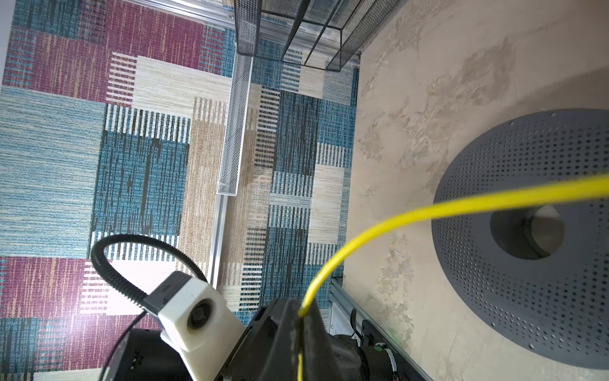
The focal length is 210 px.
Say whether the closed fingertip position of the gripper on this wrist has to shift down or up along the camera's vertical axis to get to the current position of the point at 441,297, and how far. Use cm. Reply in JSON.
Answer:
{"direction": "down", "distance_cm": 11.4}

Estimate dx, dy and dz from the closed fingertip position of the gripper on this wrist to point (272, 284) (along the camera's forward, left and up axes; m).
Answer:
(0.608, 0.092, -0.245)

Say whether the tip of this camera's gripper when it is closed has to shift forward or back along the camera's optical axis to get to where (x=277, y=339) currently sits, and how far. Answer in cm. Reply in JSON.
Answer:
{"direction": "back", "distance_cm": 2.5}

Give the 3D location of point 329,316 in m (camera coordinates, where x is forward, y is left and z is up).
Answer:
(0.744, -0.098, -0.418)

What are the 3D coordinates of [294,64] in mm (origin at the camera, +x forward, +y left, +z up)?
(722, 21, 390)

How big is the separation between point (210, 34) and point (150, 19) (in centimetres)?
16.0

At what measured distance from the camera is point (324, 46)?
71.7 centimetres

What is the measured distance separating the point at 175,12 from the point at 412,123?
0.718 meters

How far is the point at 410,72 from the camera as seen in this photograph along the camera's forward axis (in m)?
0.465

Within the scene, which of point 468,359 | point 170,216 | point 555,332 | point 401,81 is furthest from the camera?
point 170,216

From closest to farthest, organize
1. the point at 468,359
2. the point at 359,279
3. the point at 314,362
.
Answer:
1. the point at 314,362
2. the point at 468,359
3. the point at 359,279

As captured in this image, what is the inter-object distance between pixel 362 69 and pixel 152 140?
66.4cm

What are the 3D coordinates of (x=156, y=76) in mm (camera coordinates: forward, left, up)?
(618, 418, 301)

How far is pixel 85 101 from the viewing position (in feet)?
1.881

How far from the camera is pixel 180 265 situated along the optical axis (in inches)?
24.83

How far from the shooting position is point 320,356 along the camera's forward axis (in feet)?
0.205

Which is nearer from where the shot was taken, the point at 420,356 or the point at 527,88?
the point at 527,88

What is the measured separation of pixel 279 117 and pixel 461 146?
1.696 ft

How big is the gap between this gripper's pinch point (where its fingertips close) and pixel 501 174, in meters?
0.250

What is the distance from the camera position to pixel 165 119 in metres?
0.623

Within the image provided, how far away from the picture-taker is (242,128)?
0.618 metres

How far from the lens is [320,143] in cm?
74.3

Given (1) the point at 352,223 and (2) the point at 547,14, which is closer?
(2) the point at 547,14

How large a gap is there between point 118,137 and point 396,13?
2.600 ft

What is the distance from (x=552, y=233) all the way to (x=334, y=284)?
1.939 ft

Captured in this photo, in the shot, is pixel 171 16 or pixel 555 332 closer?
pixel 555 332

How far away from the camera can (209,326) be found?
166 mm
